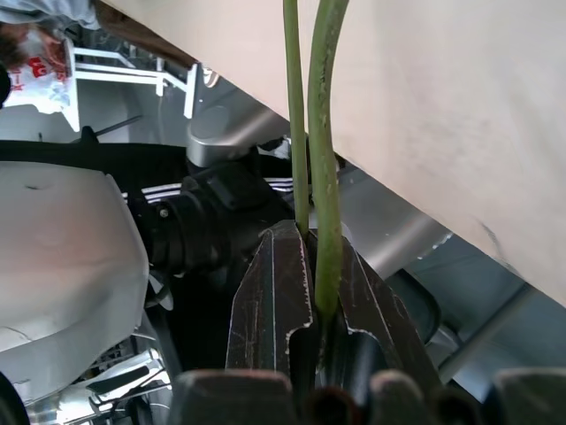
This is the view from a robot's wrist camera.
**Question:** What is the distance between the camera and the point at (401, 191), in centimeters? Number only.
**Answer:** 12.4

**Question:** How far is the point at (444, 127) to the point at (470, 41), in centimeters? Number only.
**Answer:** 2.5

**Question:** For this image, determine the depth of the point at (355, 93). I need it in centimeters. Number only.
**Answer:** 13.1

**Question:** Can you measure the point at (355, 93) to the point at (548, 160), in centimeters? Number only.
**Answer:** 6.6

